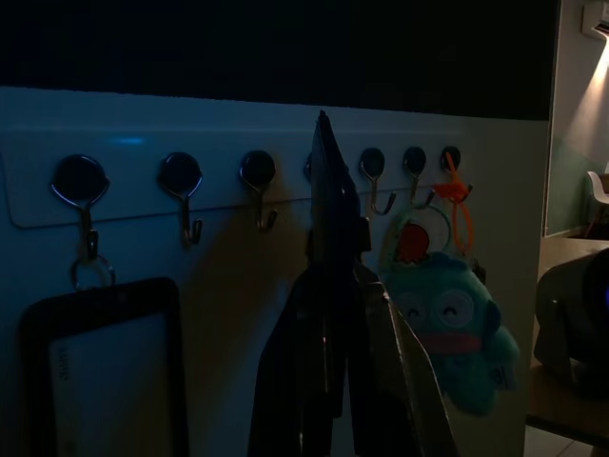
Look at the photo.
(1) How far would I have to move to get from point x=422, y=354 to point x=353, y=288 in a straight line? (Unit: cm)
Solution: 2.1 centimeters
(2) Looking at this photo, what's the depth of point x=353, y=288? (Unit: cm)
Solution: 8.7 centimeters
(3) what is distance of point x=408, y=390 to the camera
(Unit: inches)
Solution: 2.6 inches
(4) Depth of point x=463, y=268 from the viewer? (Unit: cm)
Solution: 25.8 centimeters
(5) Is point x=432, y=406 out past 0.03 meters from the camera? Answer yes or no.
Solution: Yes
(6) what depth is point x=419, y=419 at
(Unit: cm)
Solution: 6.3 centimeters
